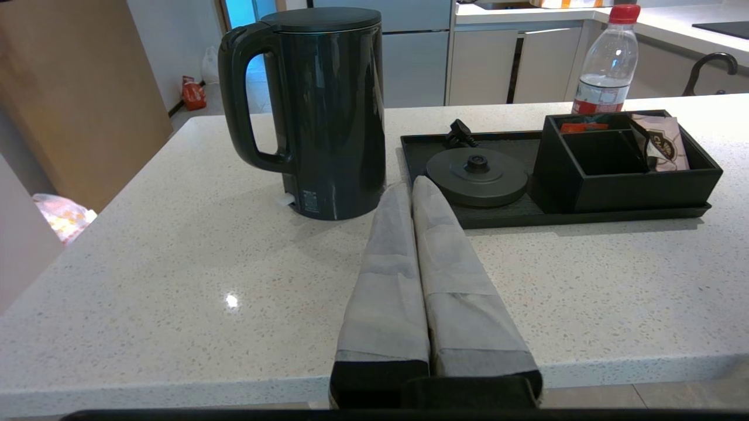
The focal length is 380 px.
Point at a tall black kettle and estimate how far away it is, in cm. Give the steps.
Position in the image: (319, 111)
Edge pixels: (225, 116), (383, 112)
Size in the image = sqrt((383 - 225)^2 + (116 - 112)^2) = 158 px
Physical size: about 17.3 cm
Distance from the camera = focal length * physical size / size in the image = 380 * 17.3 / 158 = 41.6 cm
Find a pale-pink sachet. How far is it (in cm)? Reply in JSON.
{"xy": [664, 147], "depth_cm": 47.5}
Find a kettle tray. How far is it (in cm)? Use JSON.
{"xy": [514, 217], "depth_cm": 45.7}
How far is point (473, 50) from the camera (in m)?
1.865
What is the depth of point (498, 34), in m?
1.826
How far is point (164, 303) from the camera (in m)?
0.381
